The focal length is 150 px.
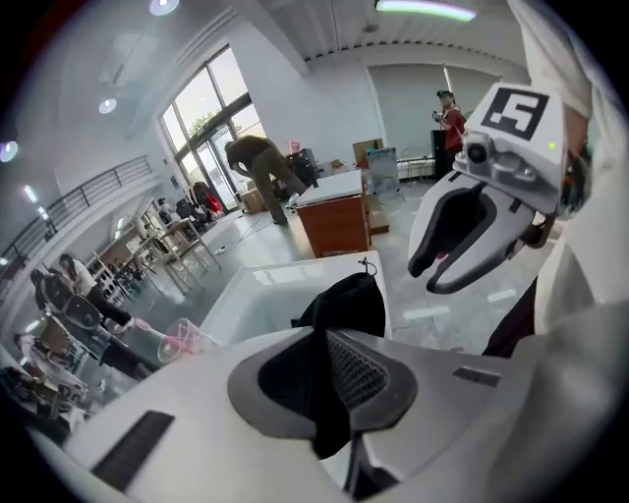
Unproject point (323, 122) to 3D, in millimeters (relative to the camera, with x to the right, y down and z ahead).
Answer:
(137, -2532, 2315)

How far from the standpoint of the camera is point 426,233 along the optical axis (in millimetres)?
114

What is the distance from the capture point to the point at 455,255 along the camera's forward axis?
89 mm

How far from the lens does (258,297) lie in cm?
32.9

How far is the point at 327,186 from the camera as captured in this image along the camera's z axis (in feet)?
3.292

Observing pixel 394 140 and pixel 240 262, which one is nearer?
pixel 240 262

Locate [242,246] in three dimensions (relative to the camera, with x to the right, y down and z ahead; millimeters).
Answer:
(-1027, -98, 1923)

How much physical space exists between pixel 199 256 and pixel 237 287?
179.9cm

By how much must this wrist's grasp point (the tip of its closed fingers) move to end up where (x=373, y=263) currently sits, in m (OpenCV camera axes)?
(0.112, -0.031, 0.188)

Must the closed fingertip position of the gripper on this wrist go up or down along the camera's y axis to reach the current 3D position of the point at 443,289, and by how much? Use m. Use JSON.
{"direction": "up", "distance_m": 0.026}

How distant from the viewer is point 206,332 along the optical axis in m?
0.268

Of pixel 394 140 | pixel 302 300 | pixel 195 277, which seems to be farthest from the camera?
pixel 394 140

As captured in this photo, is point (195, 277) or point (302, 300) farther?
point (195, 277)

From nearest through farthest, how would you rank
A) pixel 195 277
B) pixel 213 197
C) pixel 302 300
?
pixel 302 300, pixel 195 277, pixel 213 197

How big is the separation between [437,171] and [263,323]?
3.405 metres

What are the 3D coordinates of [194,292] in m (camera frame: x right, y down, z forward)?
(-1.381, 0.442, 1.367)

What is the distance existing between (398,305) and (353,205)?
745 millimetres

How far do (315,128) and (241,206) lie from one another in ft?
8.092

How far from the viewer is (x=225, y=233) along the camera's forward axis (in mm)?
2674

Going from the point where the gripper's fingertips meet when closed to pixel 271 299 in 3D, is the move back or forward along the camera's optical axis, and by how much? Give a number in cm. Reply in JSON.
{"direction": "forward", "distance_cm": 21.8}

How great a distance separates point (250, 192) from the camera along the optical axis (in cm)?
300.0

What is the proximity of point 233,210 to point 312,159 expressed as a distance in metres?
2.998

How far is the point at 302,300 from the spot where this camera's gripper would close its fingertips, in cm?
21.1

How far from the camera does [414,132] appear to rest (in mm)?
2058

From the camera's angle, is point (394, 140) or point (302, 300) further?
point (394, 140)

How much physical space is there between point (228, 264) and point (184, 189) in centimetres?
418.0

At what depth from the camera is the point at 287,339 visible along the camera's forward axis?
82 millimetres
